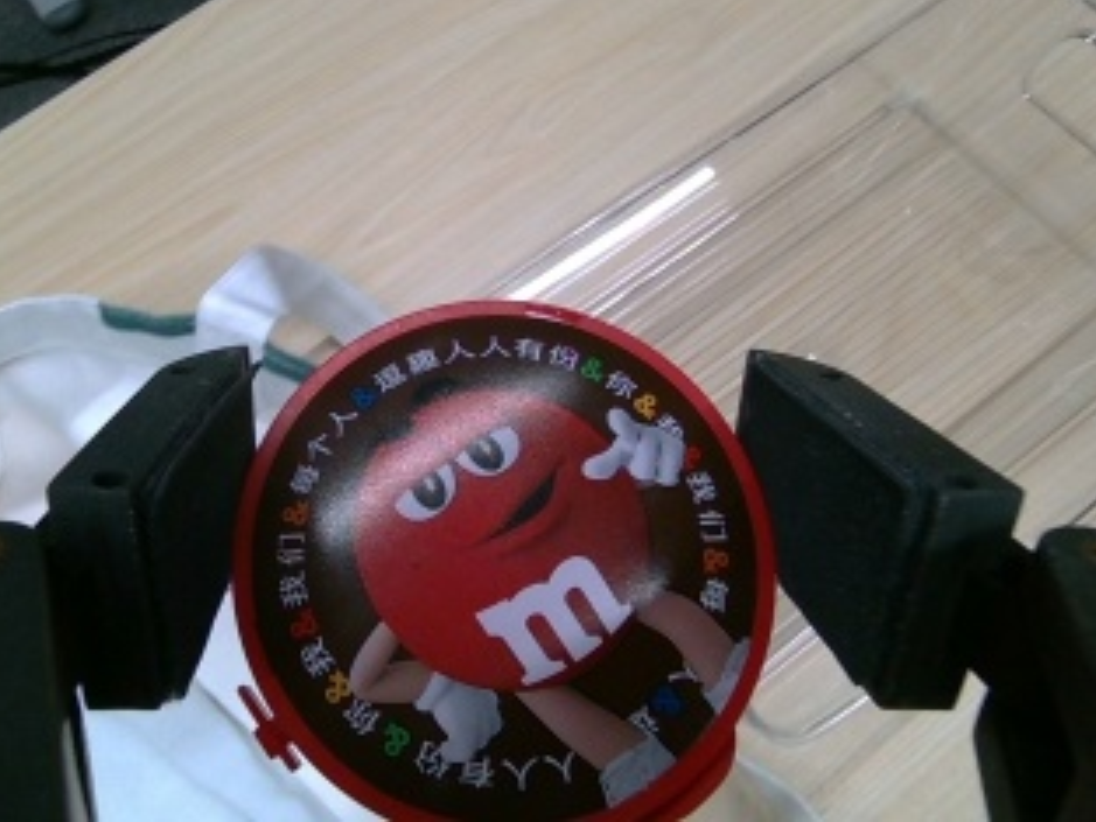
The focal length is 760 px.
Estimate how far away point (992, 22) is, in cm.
35.7
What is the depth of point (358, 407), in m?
0.081
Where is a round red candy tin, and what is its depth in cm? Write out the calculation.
Location: (502, 589)
Endpoints: (236, 559), (772, 559)
Apparent span = 772 - 236 = 536 px
Real span ≈ 5.4 cm
Depth = focal length · real span / apparent span = 760 · 5.4 / 536 = 7.7 cm
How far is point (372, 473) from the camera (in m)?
0.079
